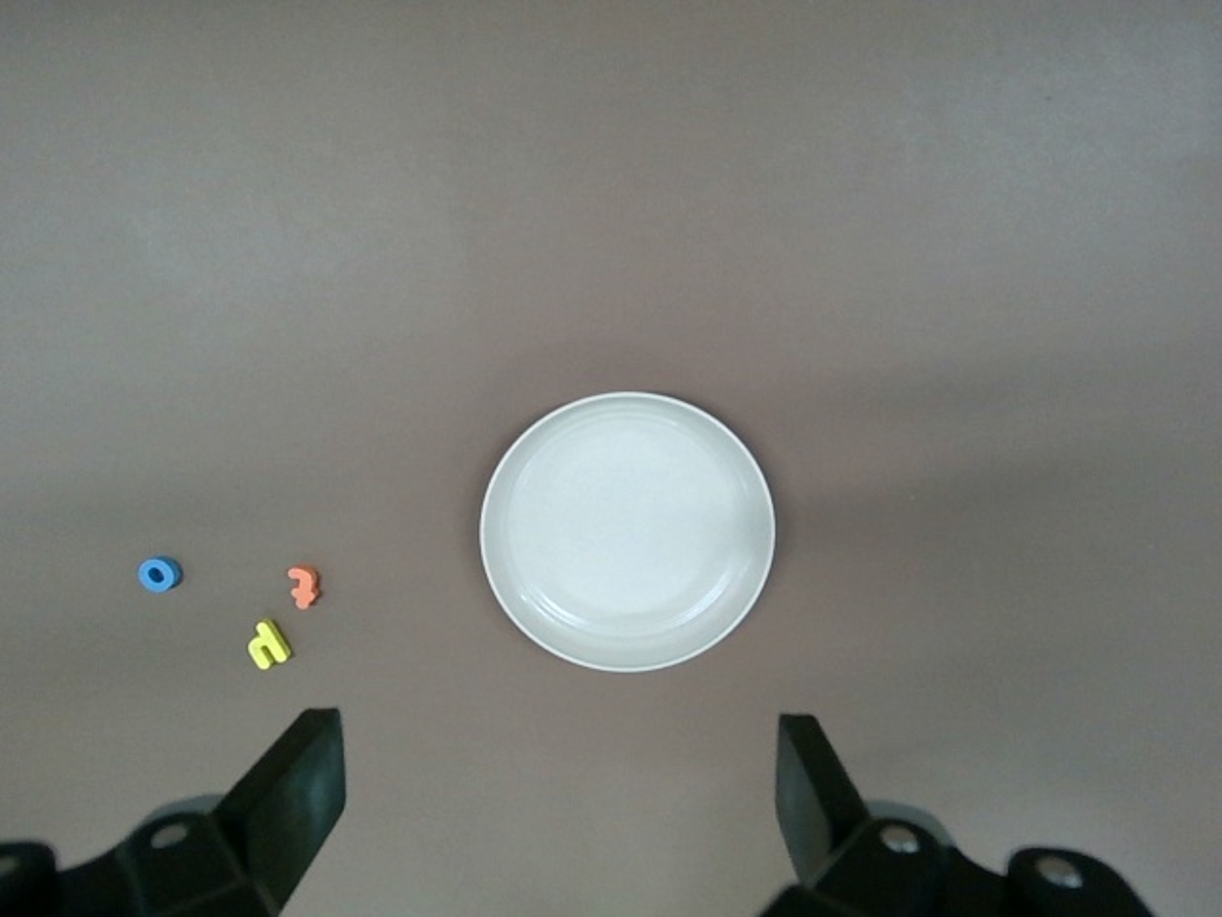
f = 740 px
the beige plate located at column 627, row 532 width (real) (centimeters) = 19.8
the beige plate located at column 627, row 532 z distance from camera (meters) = 0.518
